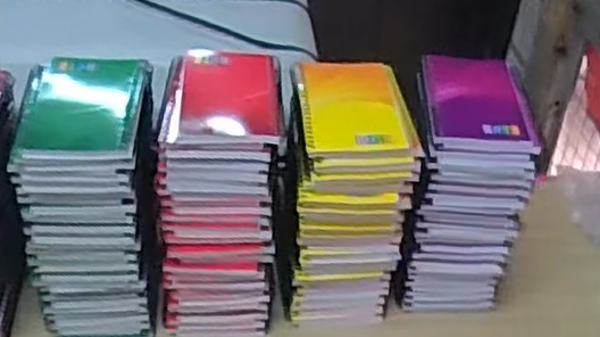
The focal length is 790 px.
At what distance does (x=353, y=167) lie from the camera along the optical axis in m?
0.647

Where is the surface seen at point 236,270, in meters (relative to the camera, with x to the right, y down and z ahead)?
(-0.056, 0.091, 0.712)

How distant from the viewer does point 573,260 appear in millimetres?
893

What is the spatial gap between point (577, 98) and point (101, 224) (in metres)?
1.858

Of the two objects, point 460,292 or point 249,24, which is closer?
point 460,292

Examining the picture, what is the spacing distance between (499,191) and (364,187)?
4.97 inches

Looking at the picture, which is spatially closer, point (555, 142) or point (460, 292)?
point (460, 292)

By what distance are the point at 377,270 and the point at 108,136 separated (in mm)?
289

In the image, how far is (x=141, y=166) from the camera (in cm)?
66.6

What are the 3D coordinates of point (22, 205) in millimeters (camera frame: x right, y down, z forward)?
(-222, 30, 639)

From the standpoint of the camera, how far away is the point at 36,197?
24.95 inches

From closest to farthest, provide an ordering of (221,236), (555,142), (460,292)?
1. (221,236)
2. (460,292)
3. (555,142)

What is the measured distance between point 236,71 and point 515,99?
0.822 feet

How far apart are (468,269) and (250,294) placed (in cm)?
21.0

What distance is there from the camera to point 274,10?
41.09 inches

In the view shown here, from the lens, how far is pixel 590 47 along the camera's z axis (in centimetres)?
209.3

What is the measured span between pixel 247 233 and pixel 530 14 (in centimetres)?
228.6

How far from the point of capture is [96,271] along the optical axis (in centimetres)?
69.6

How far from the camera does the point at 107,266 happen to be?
0.694 m

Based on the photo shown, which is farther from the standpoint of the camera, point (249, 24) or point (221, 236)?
point (249, 24)

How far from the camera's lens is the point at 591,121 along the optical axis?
216.2 cm

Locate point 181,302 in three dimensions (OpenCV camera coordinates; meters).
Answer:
(-0.109, 0.123, 0.733)

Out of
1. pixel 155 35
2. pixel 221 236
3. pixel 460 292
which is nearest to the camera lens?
pixel 221 236
